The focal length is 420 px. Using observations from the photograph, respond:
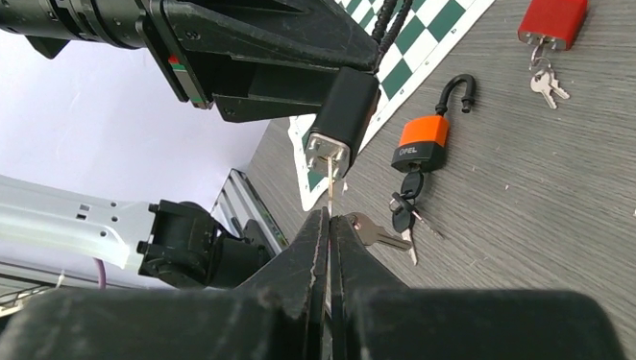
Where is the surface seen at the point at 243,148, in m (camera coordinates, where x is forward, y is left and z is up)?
(0.802, 0.141, 0.061)

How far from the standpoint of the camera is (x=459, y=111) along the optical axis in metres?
0.34

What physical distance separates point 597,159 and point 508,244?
0.07 m

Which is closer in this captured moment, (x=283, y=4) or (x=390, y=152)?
(x=283, y=4)

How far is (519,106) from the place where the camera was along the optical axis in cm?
28.7

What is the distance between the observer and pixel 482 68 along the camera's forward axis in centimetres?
33.0

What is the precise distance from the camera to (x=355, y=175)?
17.15 inches

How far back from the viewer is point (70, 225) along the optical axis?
41.6cm

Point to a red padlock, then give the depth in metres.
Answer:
(553,17), 0.260 metres

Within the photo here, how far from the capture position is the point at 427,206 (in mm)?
330

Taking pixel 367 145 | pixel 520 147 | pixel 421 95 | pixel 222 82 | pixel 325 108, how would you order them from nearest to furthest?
pixel 325 108, pixel 222 82, pixel 520 147, pixel 421 95, pixel 367 145

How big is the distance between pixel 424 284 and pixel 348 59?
0.20m

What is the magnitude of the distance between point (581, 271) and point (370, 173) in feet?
0.74

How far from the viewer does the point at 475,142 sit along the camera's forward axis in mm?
310

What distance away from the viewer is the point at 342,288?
0.267 ft

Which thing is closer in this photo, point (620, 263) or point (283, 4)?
point (283, 4)

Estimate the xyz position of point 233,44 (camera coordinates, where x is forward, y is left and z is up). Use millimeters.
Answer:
(163, 33, 53)

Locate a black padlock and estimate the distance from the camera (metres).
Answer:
(343, 118), 0.148 metres

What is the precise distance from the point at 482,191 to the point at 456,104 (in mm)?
90

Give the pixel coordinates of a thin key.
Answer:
(330, 190)
